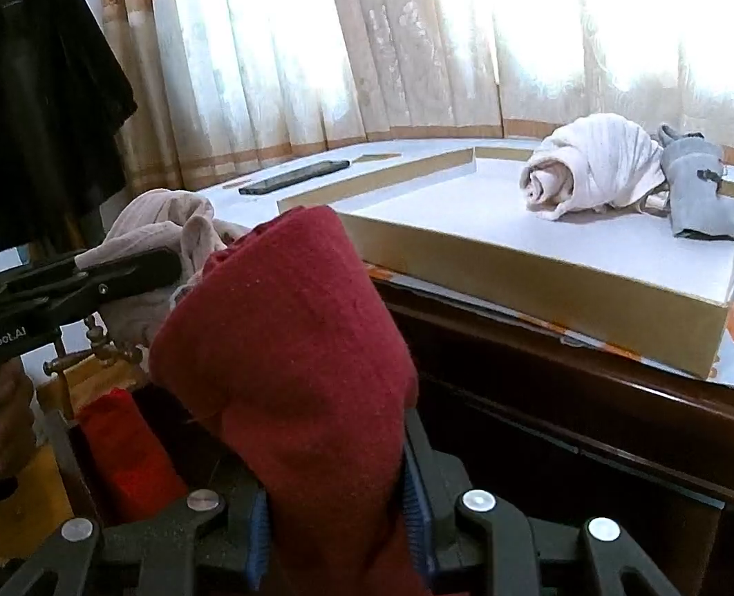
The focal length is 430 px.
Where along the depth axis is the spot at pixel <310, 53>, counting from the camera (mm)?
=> 799 mm from the camera.
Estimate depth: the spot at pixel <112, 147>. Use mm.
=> 1036 mm, roughly.
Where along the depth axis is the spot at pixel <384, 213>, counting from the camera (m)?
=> About 0.321 m from the camera.
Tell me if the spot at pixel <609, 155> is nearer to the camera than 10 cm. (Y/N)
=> N
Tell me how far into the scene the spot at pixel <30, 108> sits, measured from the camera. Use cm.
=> About 76.7 cm.
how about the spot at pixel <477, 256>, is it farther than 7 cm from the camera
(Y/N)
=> Y
